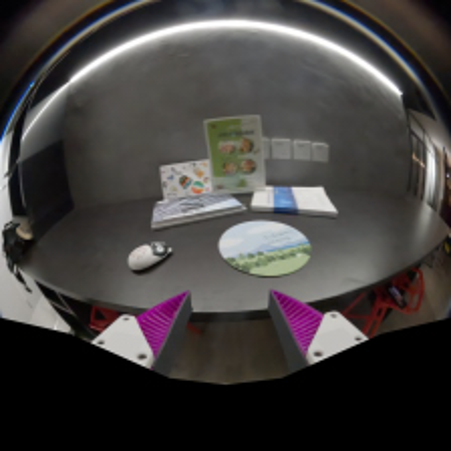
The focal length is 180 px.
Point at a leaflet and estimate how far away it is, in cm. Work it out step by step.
Pixel: (234, 152)
Edges: (210, 157), (263, 152)
Span in the image = √((263 − 210)² + (157 − 152)²) = 53 px
Real span ≈ 20.5 cm
Distance from the camera = focal length × real span ÷ span in the image = 180 × 20.5 ÷ 53 = 69.6 cm
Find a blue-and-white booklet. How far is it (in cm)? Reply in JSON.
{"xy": [296, 200], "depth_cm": 59.4}
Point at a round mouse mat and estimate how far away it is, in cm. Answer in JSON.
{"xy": [264, 248], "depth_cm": 38.7}
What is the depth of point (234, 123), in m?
0.587
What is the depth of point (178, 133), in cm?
66.6
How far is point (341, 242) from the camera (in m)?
0.384
